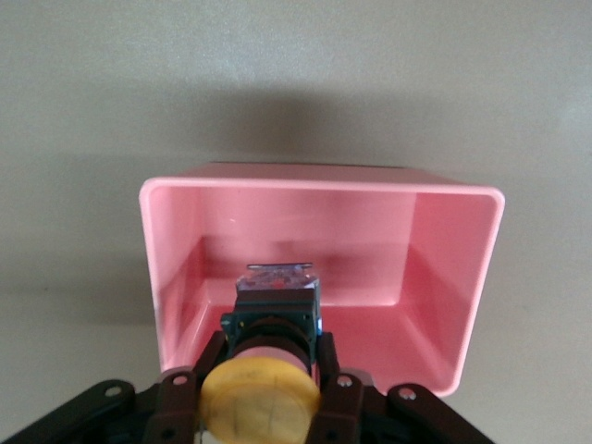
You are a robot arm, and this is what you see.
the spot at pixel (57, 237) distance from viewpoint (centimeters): 21.2
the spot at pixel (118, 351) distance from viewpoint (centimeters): 24.3
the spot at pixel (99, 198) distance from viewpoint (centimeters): 20.6
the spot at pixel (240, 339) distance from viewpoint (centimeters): 12.9
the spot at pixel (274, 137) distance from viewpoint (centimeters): 20.1
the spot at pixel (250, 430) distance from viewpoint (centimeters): 10.4
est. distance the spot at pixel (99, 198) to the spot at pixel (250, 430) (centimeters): 16.2
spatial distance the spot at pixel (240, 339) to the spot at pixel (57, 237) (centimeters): 15.2
